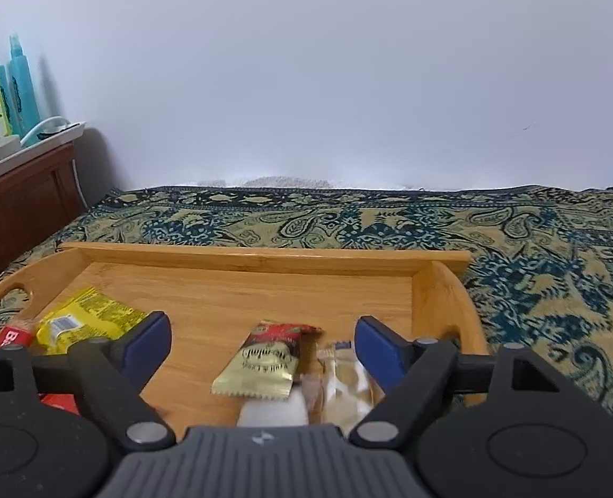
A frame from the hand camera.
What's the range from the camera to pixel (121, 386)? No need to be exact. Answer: Approx. 68 mm
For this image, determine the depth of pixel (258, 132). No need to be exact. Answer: Approx. 542 mm
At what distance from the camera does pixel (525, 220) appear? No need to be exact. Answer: Approx. 365 mm
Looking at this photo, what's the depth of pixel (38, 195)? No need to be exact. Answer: Approx. 491 mm
